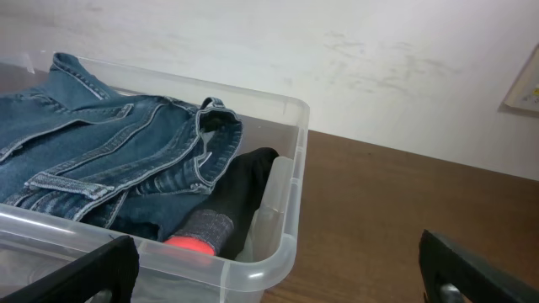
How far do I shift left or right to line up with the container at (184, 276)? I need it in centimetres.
left 3.9
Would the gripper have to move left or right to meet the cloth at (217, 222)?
left
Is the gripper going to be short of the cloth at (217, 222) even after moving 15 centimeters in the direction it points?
No.
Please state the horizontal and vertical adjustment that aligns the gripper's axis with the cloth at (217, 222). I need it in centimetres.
left 4.0 and down 7.0
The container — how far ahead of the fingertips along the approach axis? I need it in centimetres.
2.1
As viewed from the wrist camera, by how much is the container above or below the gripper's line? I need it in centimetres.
down 3.7
